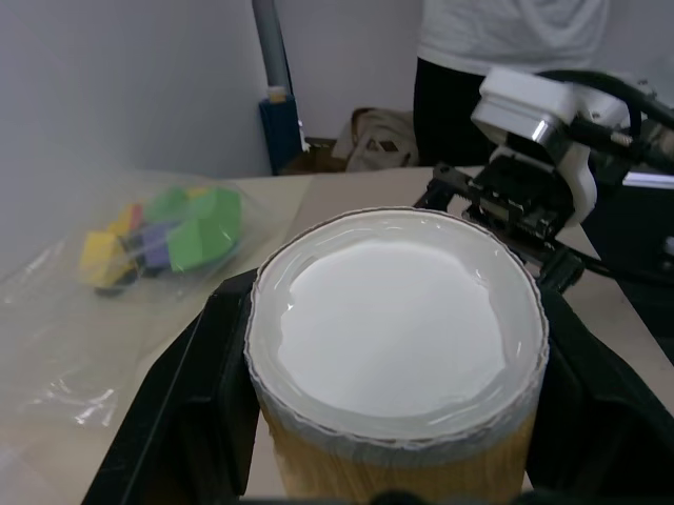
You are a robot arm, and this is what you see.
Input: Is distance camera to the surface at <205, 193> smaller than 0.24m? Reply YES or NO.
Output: NO.
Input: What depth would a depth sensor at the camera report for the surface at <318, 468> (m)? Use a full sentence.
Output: The surface at <318, 468> sits 0.062m from the camera.
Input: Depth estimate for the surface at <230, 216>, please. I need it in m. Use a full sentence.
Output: The camera's distance to the surface at <230, 216> comes out to 0.512m.
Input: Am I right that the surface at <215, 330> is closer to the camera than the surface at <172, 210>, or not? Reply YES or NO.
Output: YES.
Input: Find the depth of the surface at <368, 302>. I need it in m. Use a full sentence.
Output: The image puts the surface at <368, 302> at a depth of 0.073m.
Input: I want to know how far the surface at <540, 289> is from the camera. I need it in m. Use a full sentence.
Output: The camera is separated from the surface at <540, 289> by 0.074m.
